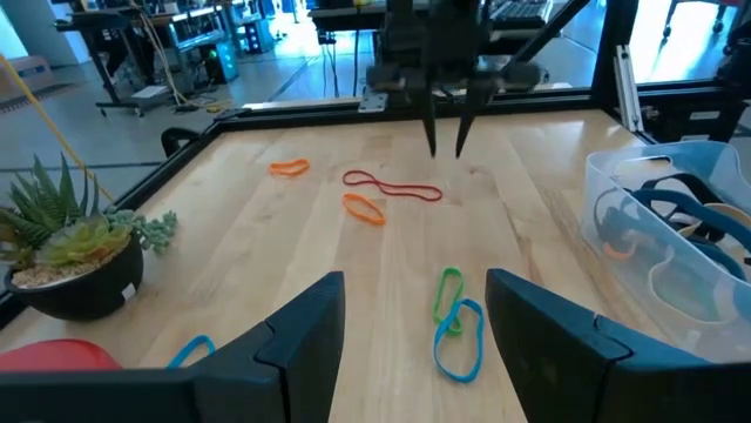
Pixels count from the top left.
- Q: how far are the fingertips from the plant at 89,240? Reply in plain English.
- The straight-line distance between the gripper tips and the plant at 89,240 is 13.0 inches.
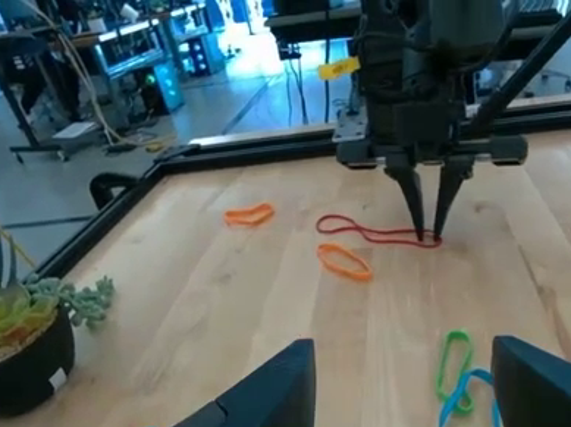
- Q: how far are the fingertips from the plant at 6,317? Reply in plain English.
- The straight-line distance between the gripper tips and the plant at 6,317 is 13.0 inches.
